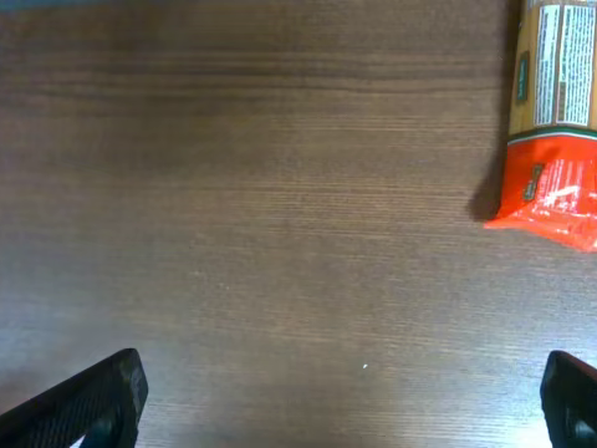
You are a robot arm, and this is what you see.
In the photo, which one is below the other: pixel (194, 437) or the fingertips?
pixel (194, 437)
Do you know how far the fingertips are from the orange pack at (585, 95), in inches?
9.1
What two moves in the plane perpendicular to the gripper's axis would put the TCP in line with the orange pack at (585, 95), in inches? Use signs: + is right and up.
5.6, 1.6
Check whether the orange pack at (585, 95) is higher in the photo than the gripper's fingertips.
yes
